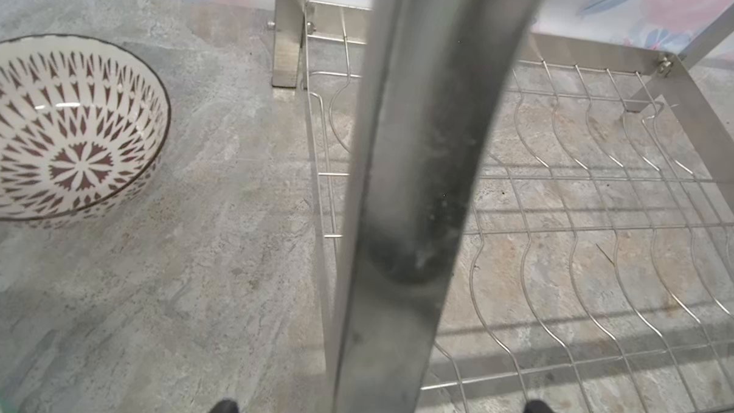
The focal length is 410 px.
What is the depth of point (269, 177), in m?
0.297
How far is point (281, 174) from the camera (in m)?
0.301
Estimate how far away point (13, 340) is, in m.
0.212
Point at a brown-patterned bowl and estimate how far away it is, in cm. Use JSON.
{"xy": [36, 129], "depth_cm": 24.9}
